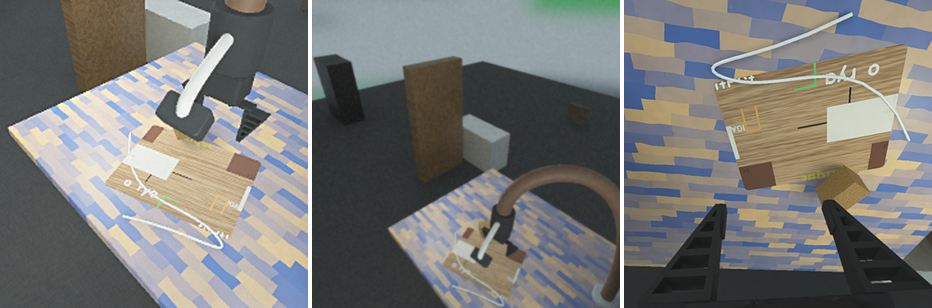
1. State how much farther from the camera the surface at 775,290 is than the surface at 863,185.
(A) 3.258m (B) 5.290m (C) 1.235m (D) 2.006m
(D) 2.006m
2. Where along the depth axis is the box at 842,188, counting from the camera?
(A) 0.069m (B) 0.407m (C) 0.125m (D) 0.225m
(B) 0.407m
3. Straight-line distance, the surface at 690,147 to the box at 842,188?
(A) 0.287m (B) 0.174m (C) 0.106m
(A) 0.287m
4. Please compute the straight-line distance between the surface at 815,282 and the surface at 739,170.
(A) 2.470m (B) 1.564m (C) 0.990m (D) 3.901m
(A) 2.470m
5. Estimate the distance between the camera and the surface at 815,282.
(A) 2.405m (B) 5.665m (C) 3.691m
(A) 2.405m
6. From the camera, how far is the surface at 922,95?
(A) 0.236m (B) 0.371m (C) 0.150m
(B) 0.371m
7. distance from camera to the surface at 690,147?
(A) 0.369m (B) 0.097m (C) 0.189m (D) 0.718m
(A) 0.369m
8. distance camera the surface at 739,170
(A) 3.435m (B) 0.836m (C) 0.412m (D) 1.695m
(C) 0.412m
